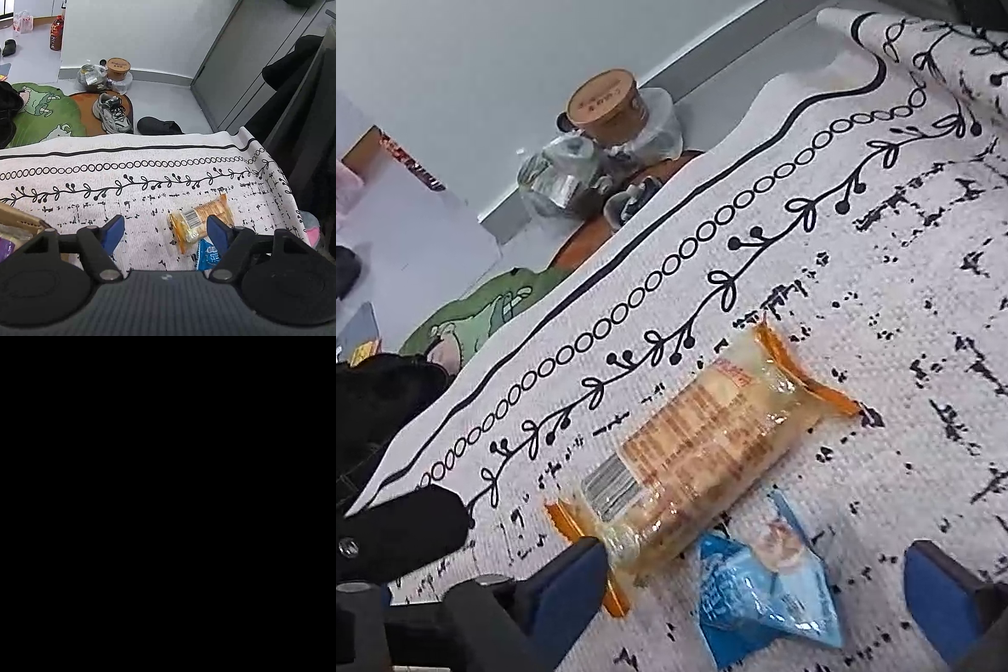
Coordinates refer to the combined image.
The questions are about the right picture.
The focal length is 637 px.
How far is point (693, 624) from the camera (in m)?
0.21
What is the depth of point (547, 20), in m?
0.96
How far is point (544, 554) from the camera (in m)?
0.25
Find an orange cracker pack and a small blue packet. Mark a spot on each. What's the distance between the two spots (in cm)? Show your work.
Orange cracker pack: pixel (701, 448), depth ≈ 20.0 cm
Small blue packet: pixel (761, 593), depth ≈ 16.6 cm
Offset across the image ≈ 4.1 cm
Depth offset = 20.0 - 16.6 = 3.4 cm
Total distance = √(offset across the image² + depth offset²) = √(4.1² + 3.4²) = 5.3 cm
